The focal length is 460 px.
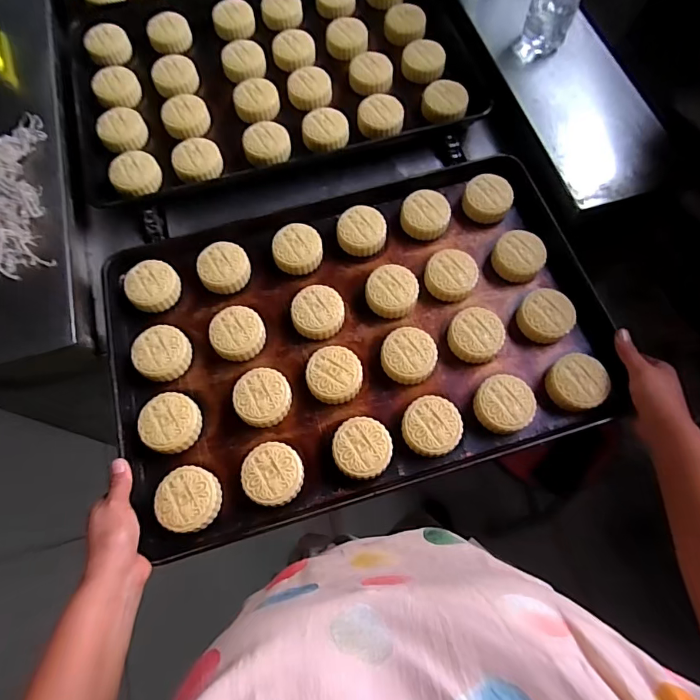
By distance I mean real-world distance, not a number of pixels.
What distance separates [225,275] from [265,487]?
27.6 cm

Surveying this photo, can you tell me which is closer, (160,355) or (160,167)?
(160,355)

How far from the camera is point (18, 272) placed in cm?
58.3

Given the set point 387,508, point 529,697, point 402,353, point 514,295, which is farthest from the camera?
point 387,508

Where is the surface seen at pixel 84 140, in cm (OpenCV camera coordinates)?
(-38.7, -30.5, 66.8)

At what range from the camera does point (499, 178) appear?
63.8cm

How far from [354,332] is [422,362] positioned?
3.99 inches

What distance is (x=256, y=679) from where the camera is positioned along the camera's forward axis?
227 mm

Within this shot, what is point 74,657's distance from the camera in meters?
0.355

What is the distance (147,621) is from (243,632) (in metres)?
0.745

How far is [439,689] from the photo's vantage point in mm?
221

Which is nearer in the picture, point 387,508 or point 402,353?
point 402,353

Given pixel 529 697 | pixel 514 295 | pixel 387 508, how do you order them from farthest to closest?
pixel 387 508 > pixel 514 295 > pixel 529 697

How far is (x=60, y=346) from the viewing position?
55.1 cm

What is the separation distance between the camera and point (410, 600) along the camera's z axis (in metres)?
0.265

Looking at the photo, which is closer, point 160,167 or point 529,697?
point 529,697

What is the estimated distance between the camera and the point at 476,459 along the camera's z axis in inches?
20.70

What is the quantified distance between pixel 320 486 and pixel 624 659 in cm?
33.9

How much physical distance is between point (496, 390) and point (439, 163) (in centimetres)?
37.0

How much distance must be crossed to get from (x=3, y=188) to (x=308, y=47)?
0.494 metres

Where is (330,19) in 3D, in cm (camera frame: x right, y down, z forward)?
(-3.2, -55.8, 77.2)

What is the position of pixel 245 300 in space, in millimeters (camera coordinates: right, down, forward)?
(-140, -66, 613)

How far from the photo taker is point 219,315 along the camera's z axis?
1.891ft
